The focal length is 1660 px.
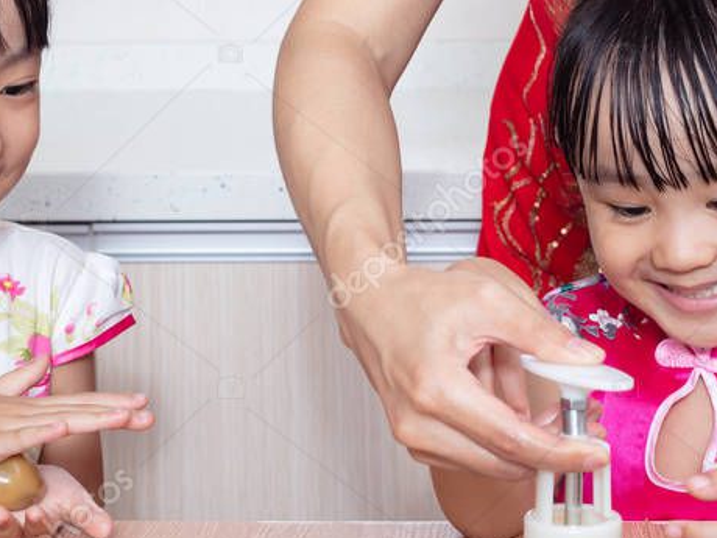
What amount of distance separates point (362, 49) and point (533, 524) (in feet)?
1.49

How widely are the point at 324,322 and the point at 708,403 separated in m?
0.69

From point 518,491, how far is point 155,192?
836 millimetres

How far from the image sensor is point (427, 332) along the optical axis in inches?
35.0

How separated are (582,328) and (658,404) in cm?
9

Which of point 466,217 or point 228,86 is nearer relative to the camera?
point 466,217

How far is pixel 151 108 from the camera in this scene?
7.25 feet

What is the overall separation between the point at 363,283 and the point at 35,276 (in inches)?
26.2

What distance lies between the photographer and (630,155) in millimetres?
1178

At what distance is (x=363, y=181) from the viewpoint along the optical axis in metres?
1.06

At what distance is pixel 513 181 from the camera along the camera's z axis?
147 cm

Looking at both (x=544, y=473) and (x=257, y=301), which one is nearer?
(x=544, y=473)

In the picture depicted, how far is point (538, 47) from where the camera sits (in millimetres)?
1408

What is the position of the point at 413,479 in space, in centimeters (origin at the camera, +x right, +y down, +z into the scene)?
(7, 26, 201)

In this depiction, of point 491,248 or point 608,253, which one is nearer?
point 608,253

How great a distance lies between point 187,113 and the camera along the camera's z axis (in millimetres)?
2193

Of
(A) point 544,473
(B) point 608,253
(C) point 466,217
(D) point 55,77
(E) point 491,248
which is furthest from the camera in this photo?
(D) point 55,77

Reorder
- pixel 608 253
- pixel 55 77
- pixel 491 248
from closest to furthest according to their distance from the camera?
1. pixel 608 253
2. pixel 491 248
3. pixel 55 77

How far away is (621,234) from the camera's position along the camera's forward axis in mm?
1204

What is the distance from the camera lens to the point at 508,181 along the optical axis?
147cm

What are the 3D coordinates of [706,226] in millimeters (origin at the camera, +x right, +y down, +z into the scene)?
(246, -30, 1179)

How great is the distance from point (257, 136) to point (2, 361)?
0.61 m

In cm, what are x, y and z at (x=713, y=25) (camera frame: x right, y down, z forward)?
(25, -17, 118)
